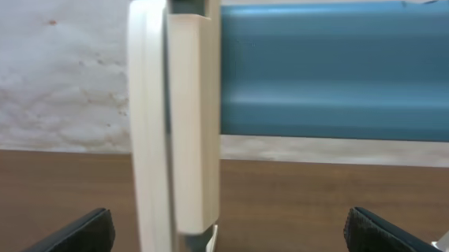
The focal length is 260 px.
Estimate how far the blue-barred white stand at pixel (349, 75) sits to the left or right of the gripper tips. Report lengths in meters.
0.064 m to the right
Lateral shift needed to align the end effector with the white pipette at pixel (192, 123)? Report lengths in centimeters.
1.9 cm to the left
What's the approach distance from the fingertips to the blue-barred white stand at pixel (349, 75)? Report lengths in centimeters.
approximately 7.0 cm
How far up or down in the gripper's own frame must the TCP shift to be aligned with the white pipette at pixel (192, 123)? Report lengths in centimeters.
2.1 cm up
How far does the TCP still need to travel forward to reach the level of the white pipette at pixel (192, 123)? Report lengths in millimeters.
approximately 42 mm
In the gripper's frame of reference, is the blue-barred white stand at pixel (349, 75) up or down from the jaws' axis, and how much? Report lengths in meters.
0.037 m up
